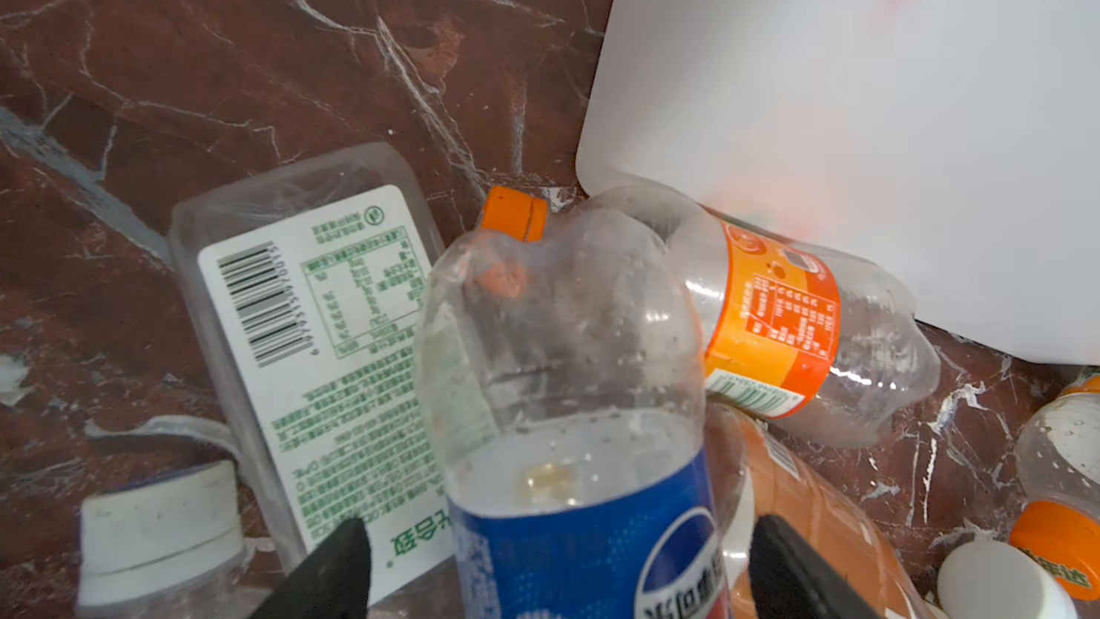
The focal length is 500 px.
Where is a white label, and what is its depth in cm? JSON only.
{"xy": [314, 282], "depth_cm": 13.1}
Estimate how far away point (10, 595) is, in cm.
13.6
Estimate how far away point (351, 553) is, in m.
0.086
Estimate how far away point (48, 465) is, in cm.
14.2
